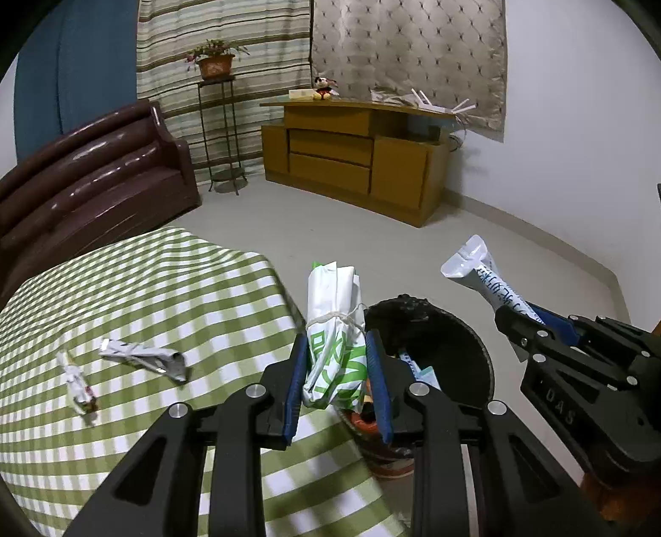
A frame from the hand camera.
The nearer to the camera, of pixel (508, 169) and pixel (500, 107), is pixel (500, 107).
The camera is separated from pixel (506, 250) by 1.27 metres.
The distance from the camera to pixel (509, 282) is 1.06 metres.
